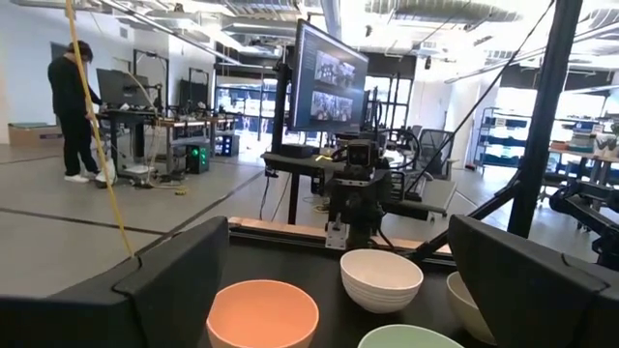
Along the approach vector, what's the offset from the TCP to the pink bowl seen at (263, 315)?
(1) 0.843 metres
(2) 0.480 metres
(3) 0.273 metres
(3) 0.273 metres
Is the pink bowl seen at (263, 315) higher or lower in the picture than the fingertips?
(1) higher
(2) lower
(2) lower
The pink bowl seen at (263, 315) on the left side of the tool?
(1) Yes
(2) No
(1) Yes
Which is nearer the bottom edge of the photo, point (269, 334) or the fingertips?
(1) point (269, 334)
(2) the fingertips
(1) point (269, 334)
